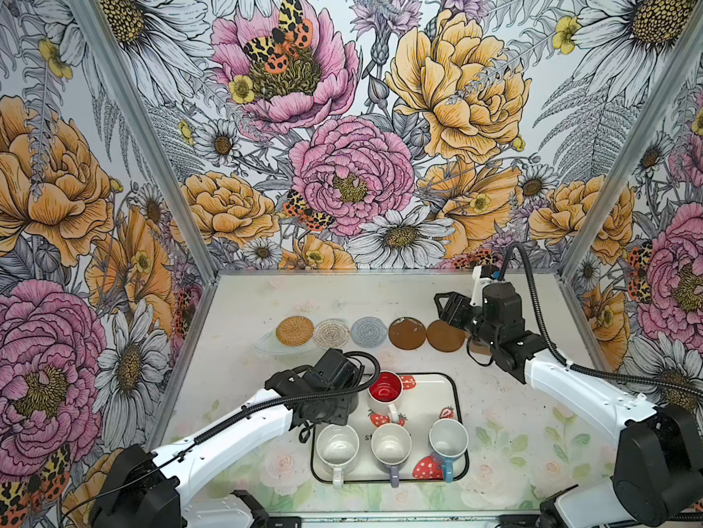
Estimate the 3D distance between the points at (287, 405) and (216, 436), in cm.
10.5
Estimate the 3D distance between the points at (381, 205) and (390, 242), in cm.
14.2
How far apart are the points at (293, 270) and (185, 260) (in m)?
0.333
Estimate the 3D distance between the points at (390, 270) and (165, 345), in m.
0.723
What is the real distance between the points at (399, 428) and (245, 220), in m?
0.758
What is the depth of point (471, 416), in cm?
92.5
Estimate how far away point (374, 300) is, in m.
1.169
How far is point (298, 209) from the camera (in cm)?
110.3
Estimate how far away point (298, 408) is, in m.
0.564
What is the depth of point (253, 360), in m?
1.044
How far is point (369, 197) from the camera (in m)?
1.077
